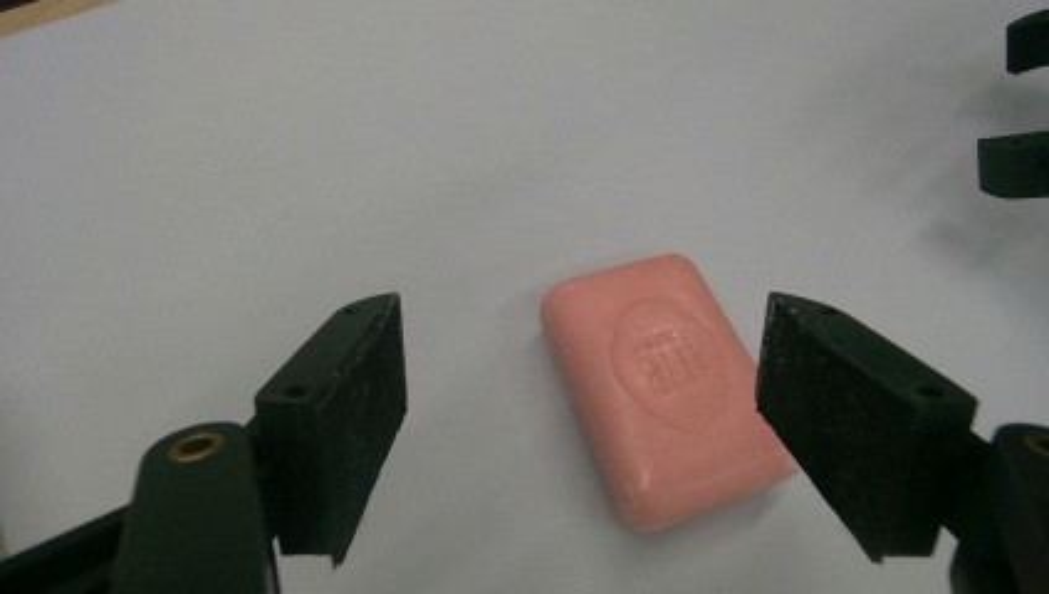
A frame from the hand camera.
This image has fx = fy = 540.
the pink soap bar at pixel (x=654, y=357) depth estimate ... 15.4 cm.
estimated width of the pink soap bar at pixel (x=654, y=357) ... 5.2 cm.
